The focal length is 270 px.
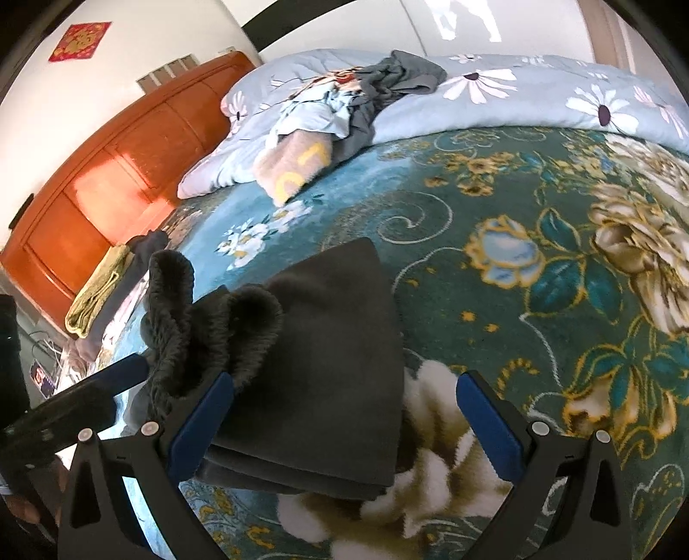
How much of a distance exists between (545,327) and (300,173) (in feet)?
1.36

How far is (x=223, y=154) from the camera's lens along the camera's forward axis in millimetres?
768

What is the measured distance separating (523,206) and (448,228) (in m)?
0.09

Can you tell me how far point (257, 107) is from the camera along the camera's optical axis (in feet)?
2.68

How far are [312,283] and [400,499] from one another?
165 mm

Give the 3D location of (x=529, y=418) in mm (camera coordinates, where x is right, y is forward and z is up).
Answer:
(109, 114, -71)

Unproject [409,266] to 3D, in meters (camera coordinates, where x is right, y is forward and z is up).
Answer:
(0.059, 0.231, 0.027)

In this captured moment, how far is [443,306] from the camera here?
19.1 centimetres

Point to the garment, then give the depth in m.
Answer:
(327,344), 0.170 m

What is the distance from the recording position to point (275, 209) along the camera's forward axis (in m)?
0.46

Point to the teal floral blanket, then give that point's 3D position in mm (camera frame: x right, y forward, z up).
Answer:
(494,194), at (163, 237, 110)

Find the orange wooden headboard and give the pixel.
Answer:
(107, 171)

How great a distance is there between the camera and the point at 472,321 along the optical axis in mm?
172

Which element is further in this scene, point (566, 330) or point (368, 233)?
point (368, 233)

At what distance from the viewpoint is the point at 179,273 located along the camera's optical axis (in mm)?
140

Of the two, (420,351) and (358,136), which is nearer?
(420,351)

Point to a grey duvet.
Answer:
[538, 91]

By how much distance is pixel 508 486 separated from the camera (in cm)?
9.7

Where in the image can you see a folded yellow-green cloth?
(98,294)

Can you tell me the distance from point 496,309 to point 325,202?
0.963ft

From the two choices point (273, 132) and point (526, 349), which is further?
point (273, 132)

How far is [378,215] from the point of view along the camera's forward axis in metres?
0.30
